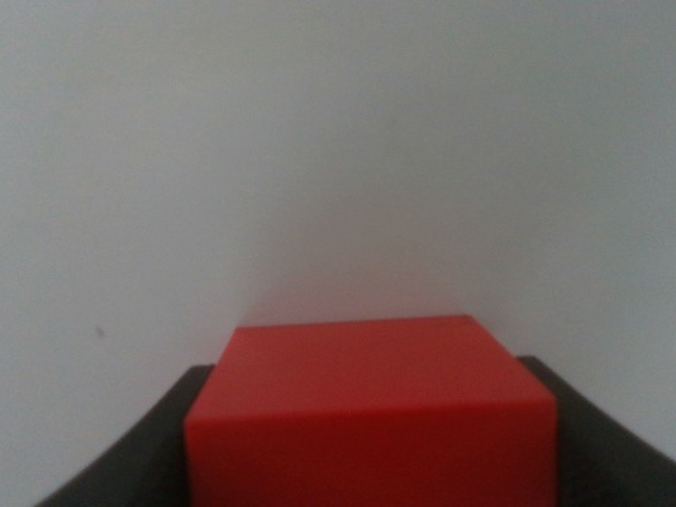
Tell me how far into the scene the surface at (434, 214) sits, measured from the camera. 14.5 cm, roughly.
What is the distance between the camera and the surface at (480, 52)? The surface at (480, 52) sits about 14.3 cm away.
What distance is the surface at (434, 300) from the camera at? The surface at (434, 300) sits about 14.6 cm away.
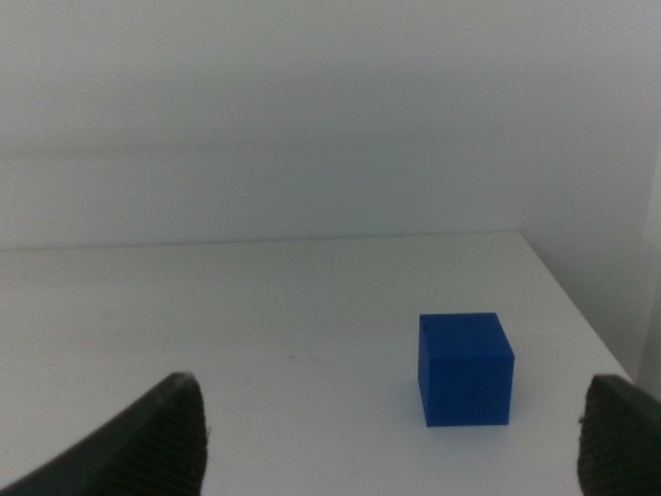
Tell me how far into the scene the surface at (550, 31) sits, measured from the camera. 58.7 cm, roughly.
What is the distance between the camera and the surface at (135, 93)? The surface at (135, 93) sits about 60.7 cm away.
What distance is the surface at (576, 136) from the camera at? The surface at (576, 136) sits about 62.7 cm away.
